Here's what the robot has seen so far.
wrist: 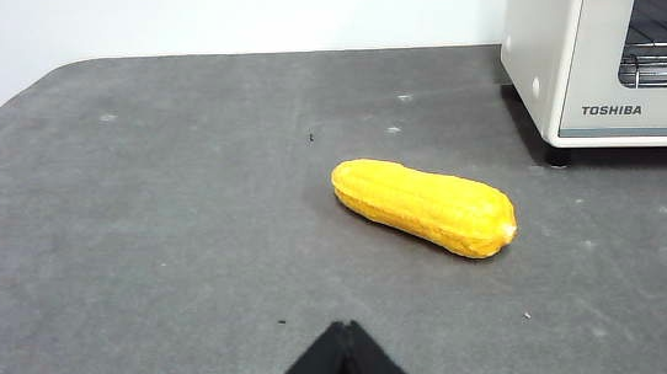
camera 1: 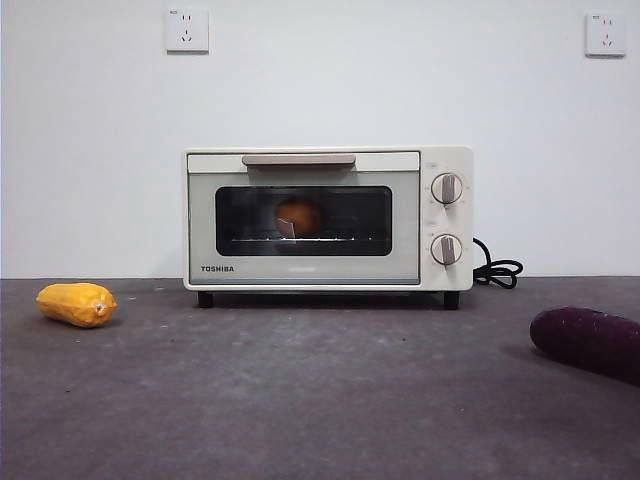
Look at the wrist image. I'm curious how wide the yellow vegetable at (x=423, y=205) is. ~1.6 inches
